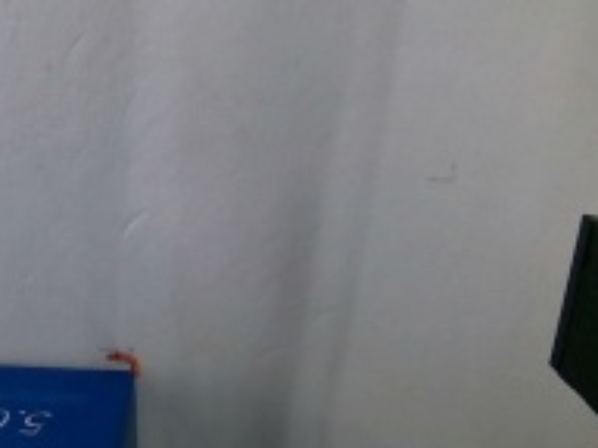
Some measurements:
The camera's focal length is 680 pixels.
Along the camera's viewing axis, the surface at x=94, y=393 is 0.175 m out.
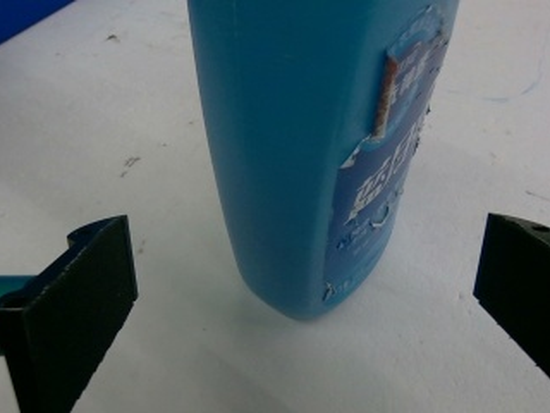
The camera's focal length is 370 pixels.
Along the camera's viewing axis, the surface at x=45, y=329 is 0.062 m out.
